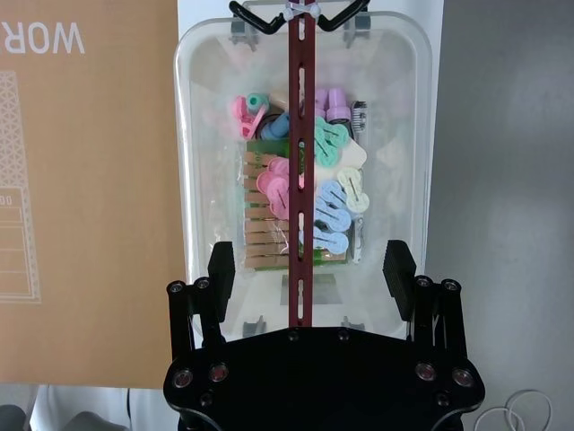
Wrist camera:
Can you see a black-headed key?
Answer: No.
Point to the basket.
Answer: (x=186, y=180)
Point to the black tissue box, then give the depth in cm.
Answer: No black tissue box in this image.
